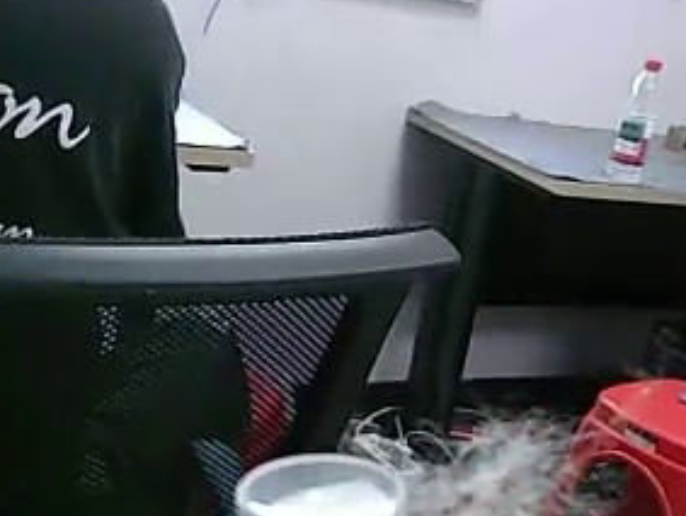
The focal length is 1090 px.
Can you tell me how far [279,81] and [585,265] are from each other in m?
0.826

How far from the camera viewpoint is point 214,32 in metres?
2.088

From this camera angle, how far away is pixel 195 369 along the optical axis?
0.512 meters

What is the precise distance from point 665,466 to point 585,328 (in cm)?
103.4

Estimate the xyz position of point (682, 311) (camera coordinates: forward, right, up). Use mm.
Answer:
(2602, 812, -128)

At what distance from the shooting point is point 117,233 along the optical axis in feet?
2.505

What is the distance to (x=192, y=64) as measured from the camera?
208.2 centimetres

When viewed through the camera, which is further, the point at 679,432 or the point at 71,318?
the point at 679,432

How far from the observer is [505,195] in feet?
7.661

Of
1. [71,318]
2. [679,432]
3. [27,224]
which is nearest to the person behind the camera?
[71,318]

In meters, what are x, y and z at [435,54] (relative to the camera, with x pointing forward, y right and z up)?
(2.331, 0.193, 0.424)

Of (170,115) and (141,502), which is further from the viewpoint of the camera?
(170,115)

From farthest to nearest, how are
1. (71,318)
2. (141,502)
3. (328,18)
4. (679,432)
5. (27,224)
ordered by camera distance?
(328,18) > (679,432) > (27,224) > (141,502) > (71,318)

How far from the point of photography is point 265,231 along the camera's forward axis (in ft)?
7.436

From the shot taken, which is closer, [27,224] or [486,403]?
[27,224]

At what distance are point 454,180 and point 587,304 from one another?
0.451m

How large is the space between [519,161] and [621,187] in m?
0.192

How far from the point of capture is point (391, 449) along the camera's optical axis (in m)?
2.372

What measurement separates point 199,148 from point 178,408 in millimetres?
1111

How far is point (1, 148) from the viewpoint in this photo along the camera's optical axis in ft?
2.320

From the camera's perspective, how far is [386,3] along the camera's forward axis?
7.366 feet

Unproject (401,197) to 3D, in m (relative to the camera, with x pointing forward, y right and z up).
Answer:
(2.387, 0.127, 0.131)

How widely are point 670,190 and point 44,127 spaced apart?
1.475 metres
